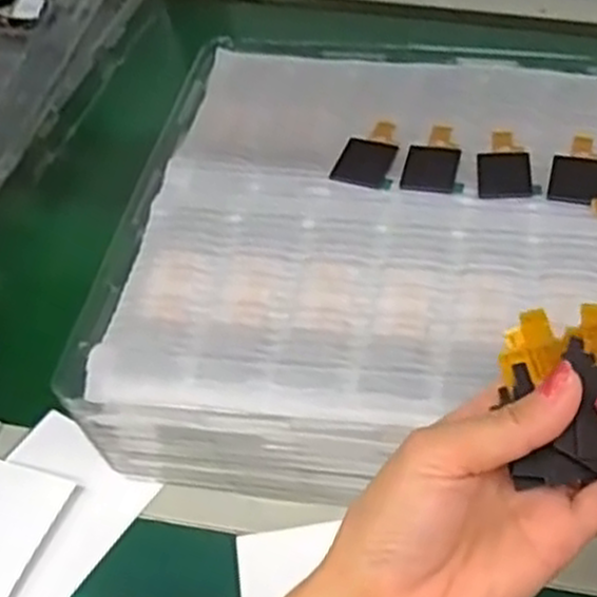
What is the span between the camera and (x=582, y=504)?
10.25 inches

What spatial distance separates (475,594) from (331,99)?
1.049 feet

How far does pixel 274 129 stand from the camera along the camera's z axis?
1.601 feet

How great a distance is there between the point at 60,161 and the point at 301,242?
0.873 ft

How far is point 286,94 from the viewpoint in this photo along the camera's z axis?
0.506 m

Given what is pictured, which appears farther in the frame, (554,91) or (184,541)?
(554,91)

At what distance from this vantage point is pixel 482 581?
25.0cm

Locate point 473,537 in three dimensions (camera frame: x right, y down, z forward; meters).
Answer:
(0.058, 0.080, 0.265)

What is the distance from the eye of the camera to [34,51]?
2.070 feet

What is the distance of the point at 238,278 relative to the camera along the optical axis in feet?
1.384

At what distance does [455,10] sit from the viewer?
688mm

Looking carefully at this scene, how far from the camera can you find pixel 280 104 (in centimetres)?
50.0

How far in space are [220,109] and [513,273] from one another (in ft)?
0.668

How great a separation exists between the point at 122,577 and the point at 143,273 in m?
0.151

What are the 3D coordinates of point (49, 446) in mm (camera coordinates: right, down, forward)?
(-133, 84, 475)

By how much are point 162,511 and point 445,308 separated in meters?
0.178

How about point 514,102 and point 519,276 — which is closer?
point 519,276

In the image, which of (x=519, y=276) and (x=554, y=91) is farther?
(x=554, y=91)

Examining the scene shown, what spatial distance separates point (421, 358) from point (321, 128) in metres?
0.164

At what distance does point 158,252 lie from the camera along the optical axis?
1.451ft

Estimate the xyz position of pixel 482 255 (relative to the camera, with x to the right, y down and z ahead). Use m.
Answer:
(0.091, -0.021, 0.406)
